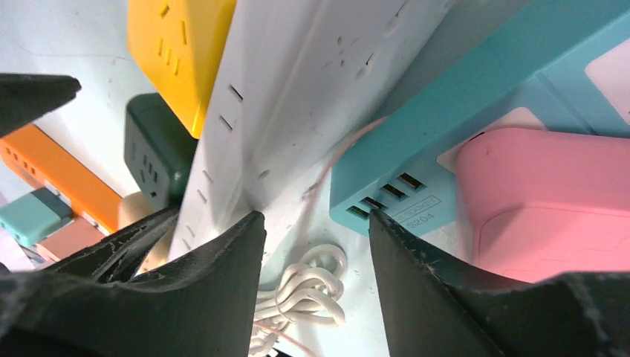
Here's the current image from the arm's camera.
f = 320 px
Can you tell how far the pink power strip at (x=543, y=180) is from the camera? 0.090 meters
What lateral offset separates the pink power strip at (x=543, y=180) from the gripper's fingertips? 0.065 meters to the right
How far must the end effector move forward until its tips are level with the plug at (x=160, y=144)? 0.033 meters
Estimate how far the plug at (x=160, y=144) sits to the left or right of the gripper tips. 0.078 meters to the left
